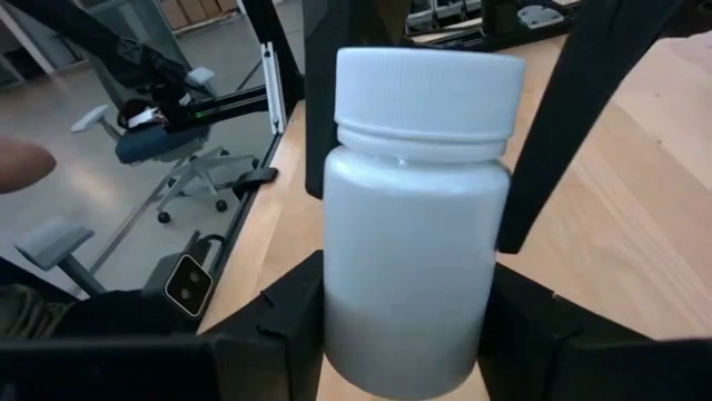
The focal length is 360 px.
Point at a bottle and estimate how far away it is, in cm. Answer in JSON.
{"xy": [416, 177], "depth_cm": 6.5}
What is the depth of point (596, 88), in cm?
6.1
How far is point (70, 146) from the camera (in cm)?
364.0
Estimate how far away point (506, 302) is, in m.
0.074
